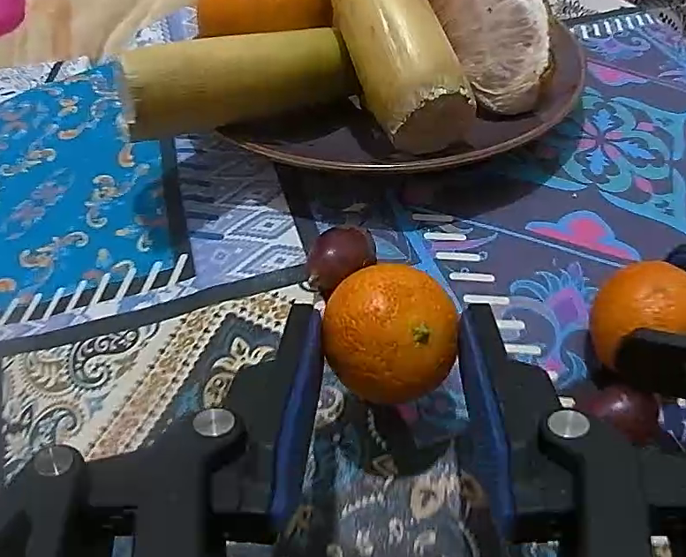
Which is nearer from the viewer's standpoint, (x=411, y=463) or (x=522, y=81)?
(x=411, y=463)

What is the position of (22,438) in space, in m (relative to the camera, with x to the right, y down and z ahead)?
(-0.103, 0.055, 0.148)

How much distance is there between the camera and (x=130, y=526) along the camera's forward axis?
0.071m

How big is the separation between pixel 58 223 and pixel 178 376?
0.309 ft

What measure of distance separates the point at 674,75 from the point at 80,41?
46.0 centimetres

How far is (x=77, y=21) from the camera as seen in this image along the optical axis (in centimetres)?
40.6

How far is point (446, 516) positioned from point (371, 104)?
0.450 ft

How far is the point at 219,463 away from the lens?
0.079 m

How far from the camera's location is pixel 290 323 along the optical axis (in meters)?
0.116

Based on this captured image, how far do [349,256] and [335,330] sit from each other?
2.22 inches

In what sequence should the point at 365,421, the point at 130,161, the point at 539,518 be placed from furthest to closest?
1. the point at 130,161
2. the point at 365,421
3. the point at 539,518

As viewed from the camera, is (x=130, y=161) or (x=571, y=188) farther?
(x=130, y=161)

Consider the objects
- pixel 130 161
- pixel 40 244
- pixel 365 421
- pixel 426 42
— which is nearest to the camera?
pixel 365 421

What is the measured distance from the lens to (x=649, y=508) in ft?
0.213

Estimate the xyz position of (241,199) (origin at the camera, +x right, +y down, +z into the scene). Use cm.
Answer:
(-4.0, -3.0, 20.7)

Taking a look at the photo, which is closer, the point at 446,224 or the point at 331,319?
the point at 331,319

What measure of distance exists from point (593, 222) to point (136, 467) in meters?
0.176

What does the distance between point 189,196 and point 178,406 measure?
3.52 inches

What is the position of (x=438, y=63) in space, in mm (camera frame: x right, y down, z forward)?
(32, -73, 172)

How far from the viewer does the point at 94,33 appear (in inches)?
16.09

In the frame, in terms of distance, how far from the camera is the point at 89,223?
203mm

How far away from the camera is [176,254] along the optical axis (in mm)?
192

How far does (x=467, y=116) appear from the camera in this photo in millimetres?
182
